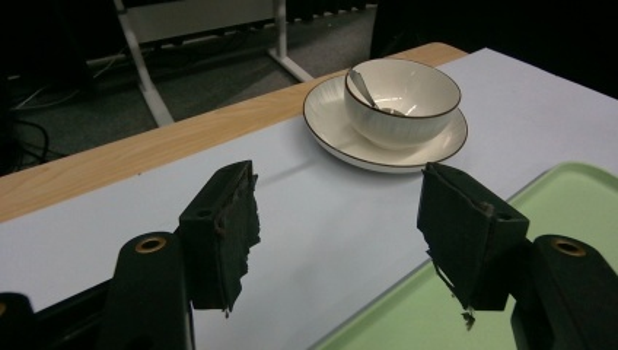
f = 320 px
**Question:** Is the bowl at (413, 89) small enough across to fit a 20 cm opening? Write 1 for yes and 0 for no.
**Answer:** 1

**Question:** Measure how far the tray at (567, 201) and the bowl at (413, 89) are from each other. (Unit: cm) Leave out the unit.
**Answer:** 18.9

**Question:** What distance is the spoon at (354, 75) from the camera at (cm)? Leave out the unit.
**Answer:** 34.1

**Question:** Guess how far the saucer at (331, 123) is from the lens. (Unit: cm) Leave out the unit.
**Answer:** 37.5

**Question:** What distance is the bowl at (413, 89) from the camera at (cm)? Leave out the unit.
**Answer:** 35.5

